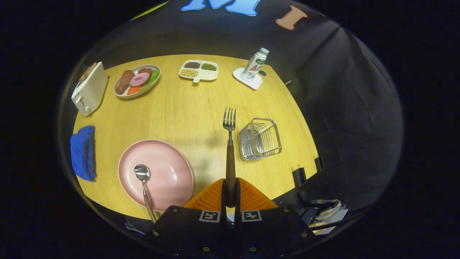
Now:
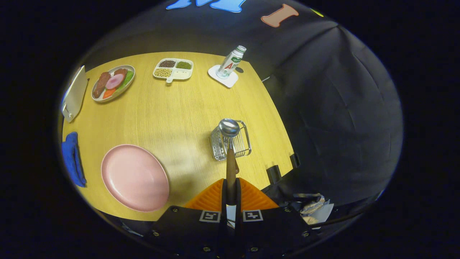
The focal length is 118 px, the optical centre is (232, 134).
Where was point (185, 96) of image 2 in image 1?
[213, 96]
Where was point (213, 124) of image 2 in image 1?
[241, 124]
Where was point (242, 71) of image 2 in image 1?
[265, 74]
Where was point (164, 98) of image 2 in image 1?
[191, 97]
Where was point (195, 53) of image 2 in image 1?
[218, 56]
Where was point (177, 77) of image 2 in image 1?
[204, 78]
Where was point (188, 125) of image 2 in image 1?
[217, 124]
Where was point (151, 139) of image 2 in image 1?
[178, 136]
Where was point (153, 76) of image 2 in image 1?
[180, 76]
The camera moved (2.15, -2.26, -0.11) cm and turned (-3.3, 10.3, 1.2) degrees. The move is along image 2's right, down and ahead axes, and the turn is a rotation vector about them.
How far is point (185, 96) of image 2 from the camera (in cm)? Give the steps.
In image 1: (213, 96)
Lens distortion: too large to triangulate
Depth by eye ≈ 36.7 cm
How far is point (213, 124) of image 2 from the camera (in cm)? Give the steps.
In image 1: (241, 124)
Lens distortion: small
Without the rotation = (241, 124) rotated by (3.3, -10.3, -1.2) degrees = (219, 117)
Disparity in y = 117 − 124 = -7 px, too small to triangulate
Depth by eye ≈ 37.8 cm
